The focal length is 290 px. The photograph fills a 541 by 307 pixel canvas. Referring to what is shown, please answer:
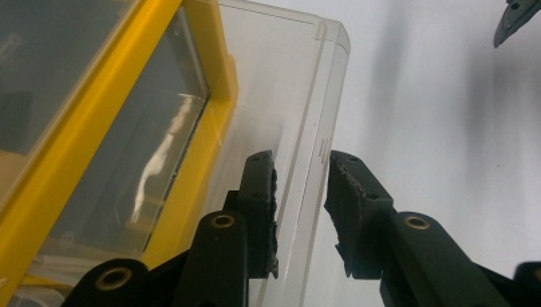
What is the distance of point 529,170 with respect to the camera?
0.208 meters

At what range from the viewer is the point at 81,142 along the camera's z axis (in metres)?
0.088

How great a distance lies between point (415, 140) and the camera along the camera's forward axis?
21.7 cm

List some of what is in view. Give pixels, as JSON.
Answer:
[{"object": "clear drawer", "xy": [287, 97]}]

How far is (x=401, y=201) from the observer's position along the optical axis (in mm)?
198

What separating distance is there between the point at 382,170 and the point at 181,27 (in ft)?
0.517

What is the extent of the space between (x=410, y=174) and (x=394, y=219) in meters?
0.152

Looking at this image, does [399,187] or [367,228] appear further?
[399,187]

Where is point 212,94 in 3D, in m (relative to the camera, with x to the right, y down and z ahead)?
(-0.039, -0.040, 0.196)

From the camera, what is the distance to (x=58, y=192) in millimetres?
84

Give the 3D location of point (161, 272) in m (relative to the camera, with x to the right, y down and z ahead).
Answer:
(-0.024, 0.026, 0.063)

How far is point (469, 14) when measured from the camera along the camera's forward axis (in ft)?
0.894

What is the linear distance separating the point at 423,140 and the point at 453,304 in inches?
7.63

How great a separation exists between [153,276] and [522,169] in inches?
10.13

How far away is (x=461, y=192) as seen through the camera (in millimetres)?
201

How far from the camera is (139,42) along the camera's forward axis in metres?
0.103

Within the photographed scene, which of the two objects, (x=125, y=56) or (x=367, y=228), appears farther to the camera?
(x=125, y=56)
